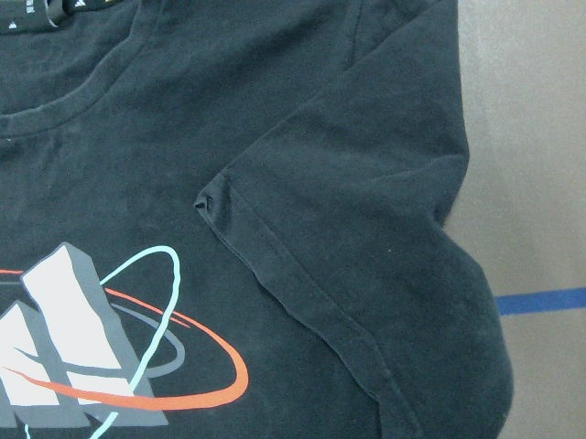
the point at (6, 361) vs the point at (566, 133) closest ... the point at (566, 133)
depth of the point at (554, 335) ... 21 cm
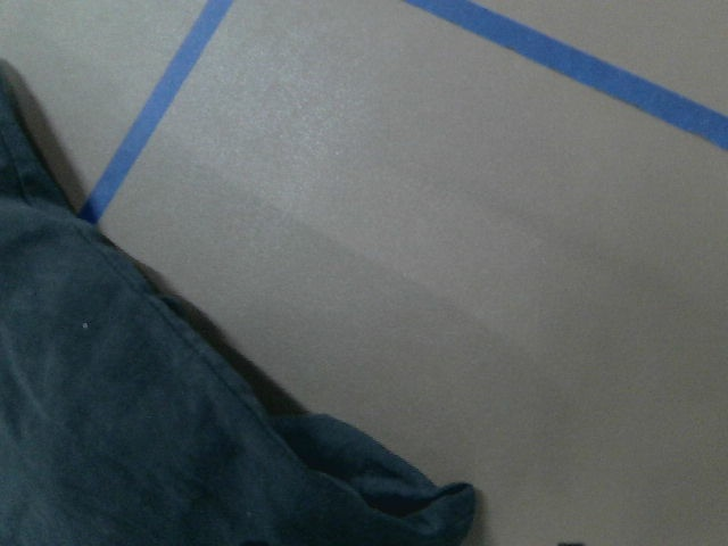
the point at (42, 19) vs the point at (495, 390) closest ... the point at (495, 390)
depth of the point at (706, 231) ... 16 cm
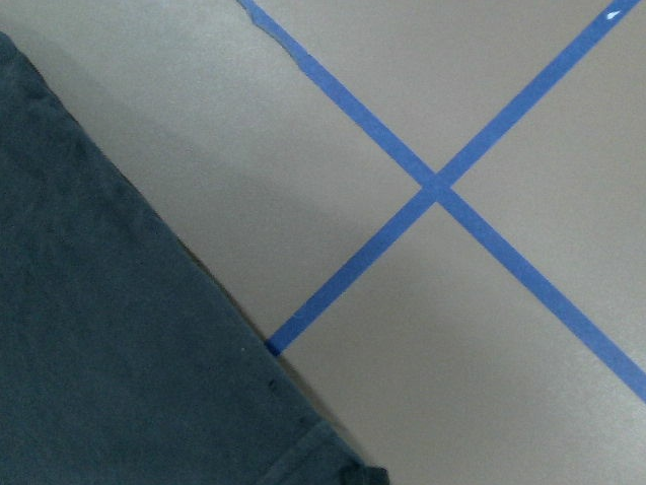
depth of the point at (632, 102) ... 24 cm
